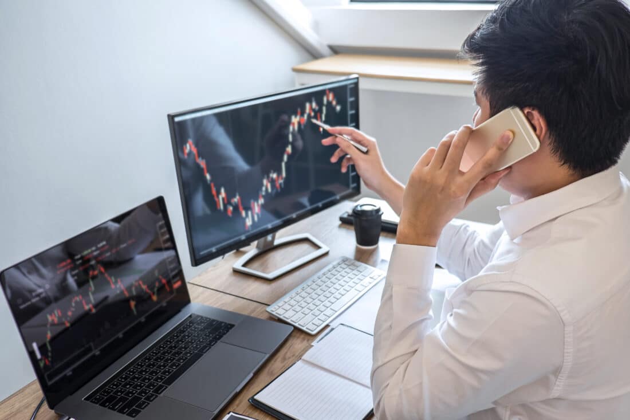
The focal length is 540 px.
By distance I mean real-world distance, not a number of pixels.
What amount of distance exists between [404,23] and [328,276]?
1055 mm

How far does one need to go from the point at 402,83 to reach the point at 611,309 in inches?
45.5

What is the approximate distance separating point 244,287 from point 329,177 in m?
0.39

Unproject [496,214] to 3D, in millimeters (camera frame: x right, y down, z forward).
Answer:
(673, 15, 1990)

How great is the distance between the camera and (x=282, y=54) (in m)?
1.95

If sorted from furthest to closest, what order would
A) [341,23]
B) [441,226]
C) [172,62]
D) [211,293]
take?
[341,23]
[172,62]
[211,293]
[441,226]

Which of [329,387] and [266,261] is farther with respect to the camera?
[266,261]

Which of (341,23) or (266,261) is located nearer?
(266,261)

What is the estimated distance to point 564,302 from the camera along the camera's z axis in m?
0.69

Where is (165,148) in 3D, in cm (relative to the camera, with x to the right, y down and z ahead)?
(-43, -18, 155)

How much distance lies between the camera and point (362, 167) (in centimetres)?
130

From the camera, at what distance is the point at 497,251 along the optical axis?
0.87m

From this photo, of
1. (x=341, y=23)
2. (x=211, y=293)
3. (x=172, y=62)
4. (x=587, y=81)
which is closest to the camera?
(x=587, y=81)

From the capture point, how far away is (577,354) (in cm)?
71

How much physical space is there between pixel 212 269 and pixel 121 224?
0.37 m

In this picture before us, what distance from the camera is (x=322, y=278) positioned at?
1.27 m

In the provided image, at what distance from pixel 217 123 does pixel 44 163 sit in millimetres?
431

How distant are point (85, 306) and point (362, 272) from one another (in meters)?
0.63

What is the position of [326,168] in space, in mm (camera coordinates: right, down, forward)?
(31, -112, 1434)

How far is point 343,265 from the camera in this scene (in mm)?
1328

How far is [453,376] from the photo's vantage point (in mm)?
742

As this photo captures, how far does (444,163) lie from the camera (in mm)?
850

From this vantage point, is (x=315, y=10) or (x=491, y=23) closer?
(x=491, y=23)
